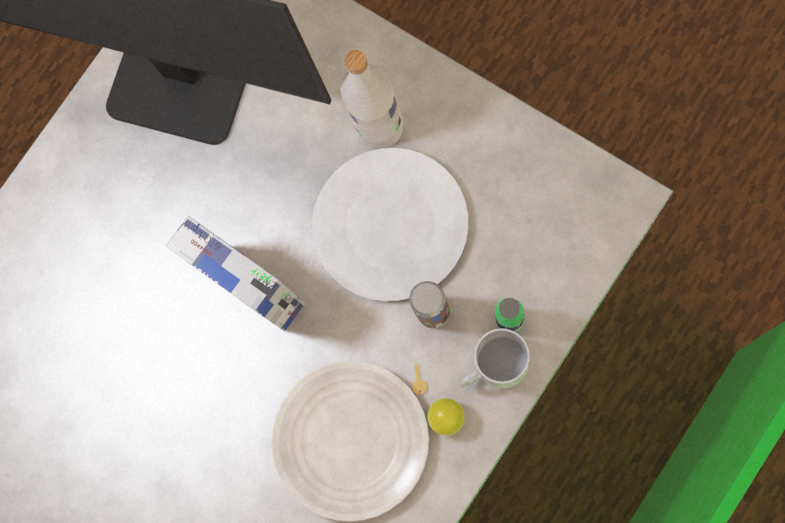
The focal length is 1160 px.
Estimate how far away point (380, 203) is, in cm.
186.8
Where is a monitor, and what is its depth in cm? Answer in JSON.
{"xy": [180, 46], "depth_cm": 170.6}
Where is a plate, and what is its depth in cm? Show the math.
Location: (350, 441)
Endpoints: (294, 497), (406, 385)
Apparent size = √((406 − 294)² + (497 − 385)²) = 158 px
Real size ≈ 24.3 cm
Distance from the camera = focal length × real size ÷ apparent size = 1160 × 24.3 ÷ 158 = 178.4 cm
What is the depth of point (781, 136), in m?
2.708
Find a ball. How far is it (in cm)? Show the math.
Location: (446, 417)
Endpoints: (446, 398), (446, 435)
Apparent size = 435 − 398 = 37 px
Real size ≈ 5.5 cm
Distance from the camera = focal length × real size ÷ apparent size = 1160 × 5.5 ÷ 37 = 172.4 cm
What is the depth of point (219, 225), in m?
1.893
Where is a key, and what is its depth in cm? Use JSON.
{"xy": [419, 383], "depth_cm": 180.6}
